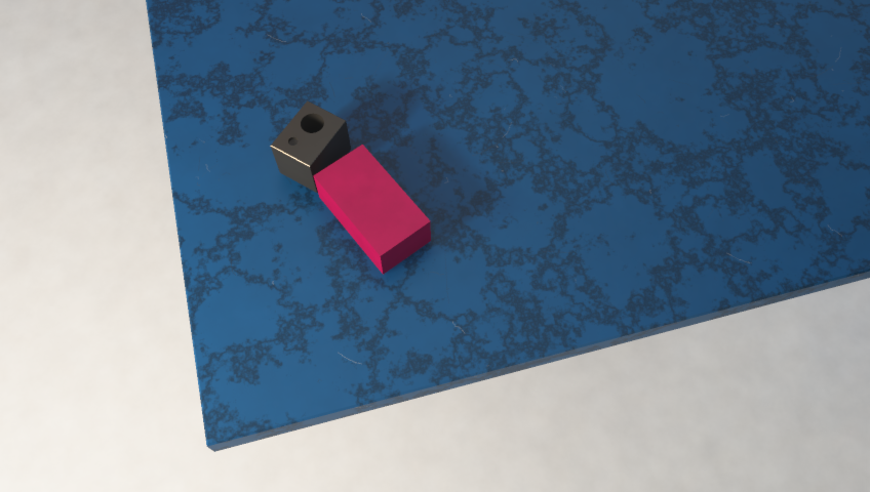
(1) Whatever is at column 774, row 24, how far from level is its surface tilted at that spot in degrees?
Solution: 0 deg
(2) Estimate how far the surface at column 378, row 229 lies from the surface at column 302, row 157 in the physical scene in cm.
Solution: 10.6 cm
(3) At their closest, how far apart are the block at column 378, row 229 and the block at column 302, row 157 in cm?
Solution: 0.6 cm
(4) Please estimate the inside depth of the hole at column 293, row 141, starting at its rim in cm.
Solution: 0.4 cm
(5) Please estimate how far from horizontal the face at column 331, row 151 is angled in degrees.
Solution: 90 deg
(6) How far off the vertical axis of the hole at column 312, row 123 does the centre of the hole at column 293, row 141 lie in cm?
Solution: 2.8 cm
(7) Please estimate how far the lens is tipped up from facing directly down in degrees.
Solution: 25 deg
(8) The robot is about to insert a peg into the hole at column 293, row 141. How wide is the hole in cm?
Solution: 1.0 cm
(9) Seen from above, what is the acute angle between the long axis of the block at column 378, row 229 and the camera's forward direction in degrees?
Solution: 38 deg
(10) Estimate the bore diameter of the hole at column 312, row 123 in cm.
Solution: 2.4 cm
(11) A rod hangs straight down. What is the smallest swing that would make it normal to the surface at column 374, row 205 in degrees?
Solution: 0 deg
